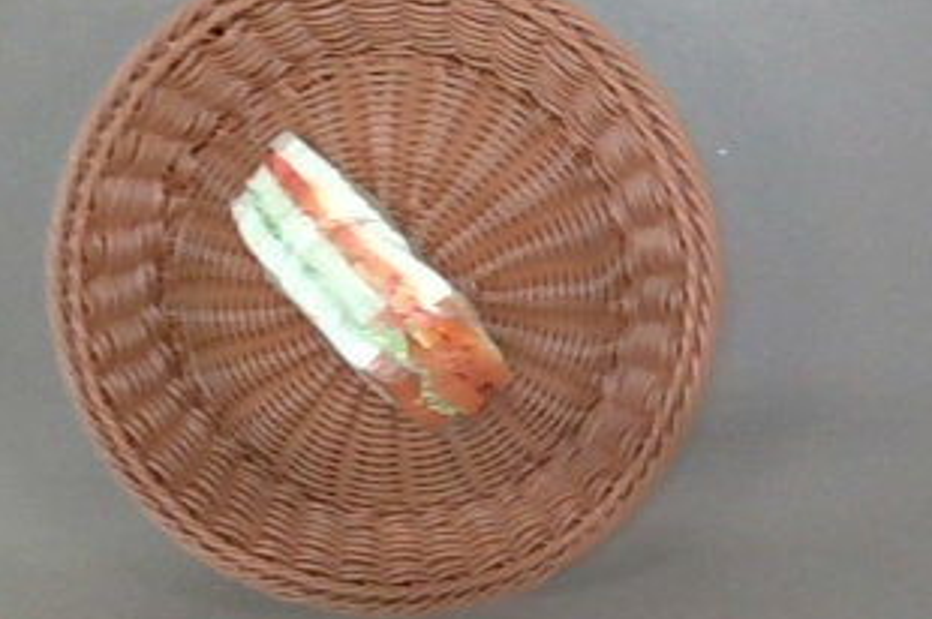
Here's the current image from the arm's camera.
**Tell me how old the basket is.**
I can't tell the basket's age from the photo.

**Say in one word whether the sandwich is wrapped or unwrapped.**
Wrapped

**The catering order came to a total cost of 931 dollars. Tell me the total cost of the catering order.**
The catering order cost 931 dollars in total.

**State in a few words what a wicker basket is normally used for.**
Holding or carrying things

**Do you know how wide the sandwich near x=368, y=280 is?**
4.8 centimetres

